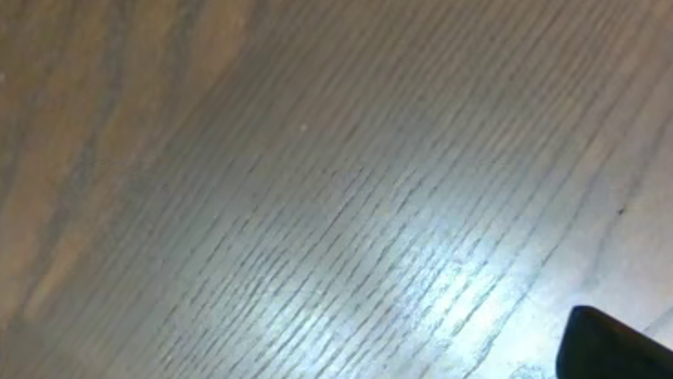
The range from the camera to the surface at (127, 271) is 0.229 m.
Straight-line distance, the surface at (127, 271) to the surface at (540, 233): 0.166 m.
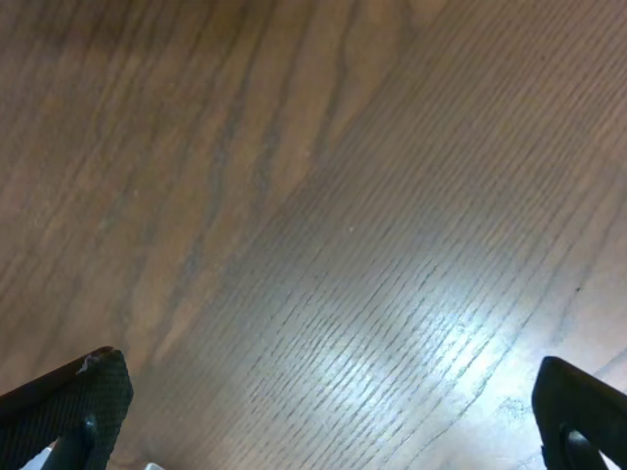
The range from the camera to the surface at (460, 46) is 0.201 m.
Straight-line distance, the surface at (504, 114) to the surface at (443, 34): 0.050 m.
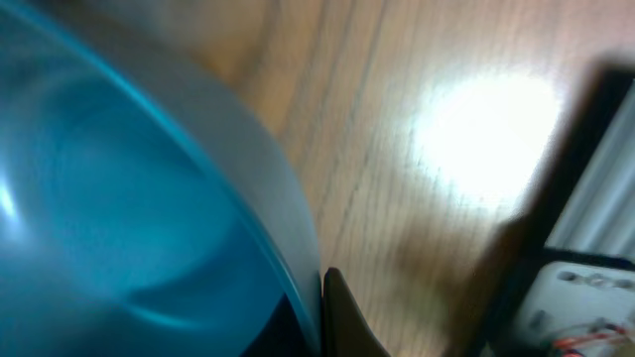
The range from the camera to the surface at (345, 229) is 0.201 m.
Straight-line distance, the surface at (444, 248) to the surface at (522, 187): 0.058 m.
